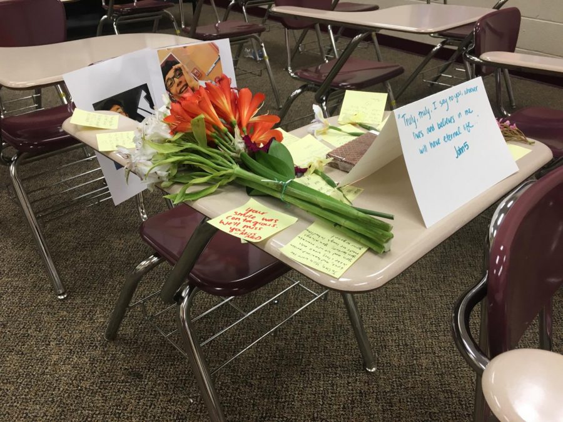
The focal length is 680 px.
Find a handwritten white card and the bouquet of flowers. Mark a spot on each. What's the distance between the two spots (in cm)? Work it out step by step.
Handwritten white card: pixel (443, 149), depth ≈ 87.9 cm
Bouquet of flowers: pixel (239, 157), depth ≈ 94.6 cm
Difference across the image ≈ 26.8 cm
Depth difference = 94.6 - 87.9 = 6.7 cm
Distance = √(difference across the image² + depth difference²) = √(26.8² + 6.7²) = 27.6 cm
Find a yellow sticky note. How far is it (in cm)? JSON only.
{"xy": [253, 221], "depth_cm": 85.5}
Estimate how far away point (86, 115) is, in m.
1.161
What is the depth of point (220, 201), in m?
0.912
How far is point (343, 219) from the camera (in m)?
0.817
